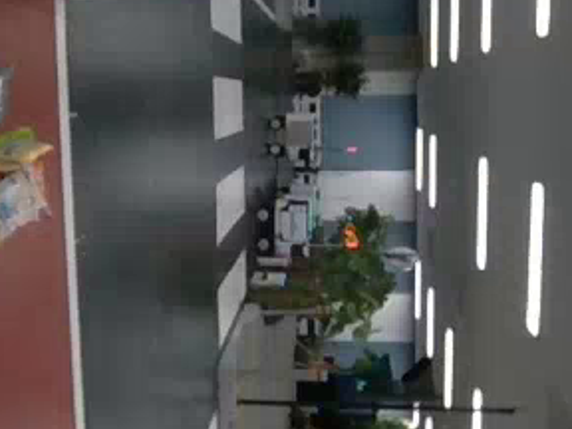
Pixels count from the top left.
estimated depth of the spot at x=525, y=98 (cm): 682
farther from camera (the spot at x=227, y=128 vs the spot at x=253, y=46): spot at x=253, y=46
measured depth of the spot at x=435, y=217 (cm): 1018
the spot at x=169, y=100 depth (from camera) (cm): 495
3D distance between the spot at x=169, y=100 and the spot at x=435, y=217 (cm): 592
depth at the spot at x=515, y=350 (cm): 726
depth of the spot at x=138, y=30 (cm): 418
